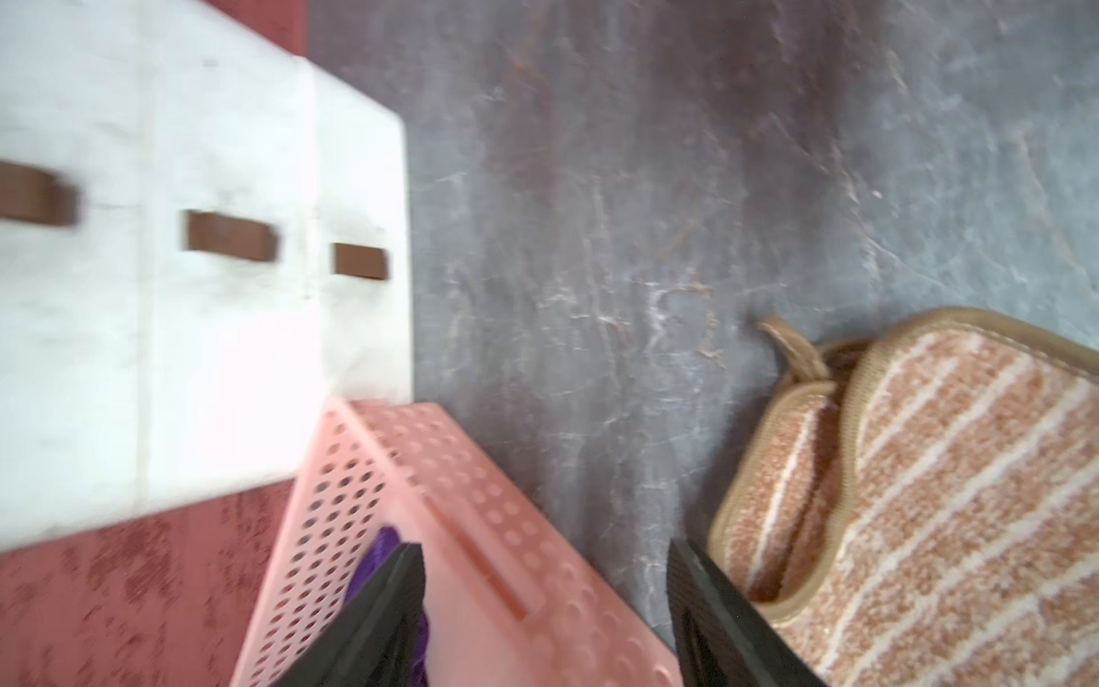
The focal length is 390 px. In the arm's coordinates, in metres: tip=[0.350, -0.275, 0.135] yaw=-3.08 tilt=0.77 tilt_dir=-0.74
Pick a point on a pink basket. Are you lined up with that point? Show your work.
Pink basket: at (528, 619)
Going straight down, the gripper lands at: (680, 456)
Error right in the picture ≈ -0.042 m
Error up in the picture ≈ -0.052 m
Picture right, in the arm's axes = (cos(yaw), sin(yaw)) = (cos(-3.08), sin(-3.08)) = (-0.998, -0.062)
Picture up, in the arm's axes = (-sin(yaw), cos(yaw)) = (0.062, -0.998)
Move = error right × picture right + error up × picture up = -0.042 × (-0.998, -0.062) + (-0.052) × (0.062, -0.998) = (0.039, 0.054) m
New position = tip + move = (0.350, -0.275) + (0.039, 0.054) = (0.389, -0.221) m
Distance to move = √(0.039² + 0.054²) = 0.067 m
Lined up (within 0.02 m)? 0.067 ≥ 0.02, so no
